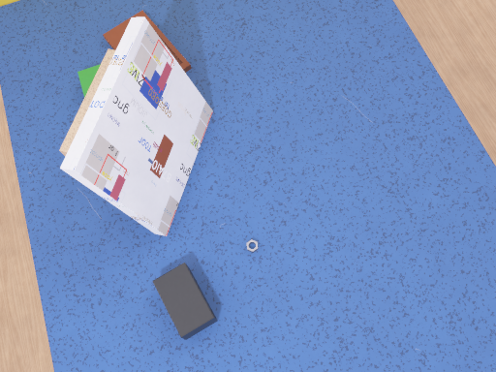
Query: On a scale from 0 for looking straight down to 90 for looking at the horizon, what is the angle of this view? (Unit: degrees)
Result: 22 degrees
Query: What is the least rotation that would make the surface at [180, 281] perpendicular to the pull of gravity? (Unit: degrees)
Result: 0 degrees
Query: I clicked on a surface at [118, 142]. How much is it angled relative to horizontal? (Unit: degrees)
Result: 73 degrees
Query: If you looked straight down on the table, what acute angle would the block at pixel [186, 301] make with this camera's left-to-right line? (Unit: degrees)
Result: 60 degrees
